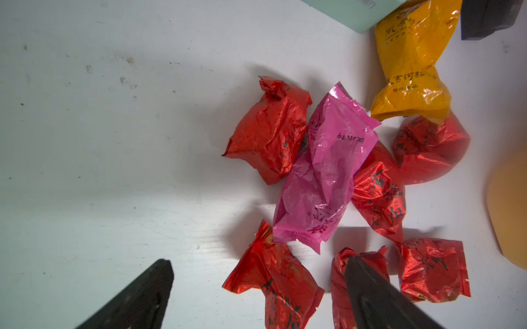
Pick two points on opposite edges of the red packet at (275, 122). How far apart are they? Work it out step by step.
Actual size ~ 6.7 cm
Edge pixels: (254, 167), (293, 85)
Size in the image = sqrt((293 - 254)**2 + (167 - 85)**2) = 91 px
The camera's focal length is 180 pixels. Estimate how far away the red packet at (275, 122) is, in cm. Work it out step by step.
Distance = focal length * actual size / size in the image = 180 * 6.7 / 91 = 13.3 cm
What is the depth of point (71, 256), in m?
0.14
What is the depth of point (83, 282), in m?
0.14
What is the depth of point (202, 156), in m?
0.15
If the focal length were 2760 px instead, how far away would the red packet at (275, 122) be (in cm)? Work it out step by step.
Distance = focal length * actual size / size in the image = 2760 * 6.7 / 91 = 203.2 cm
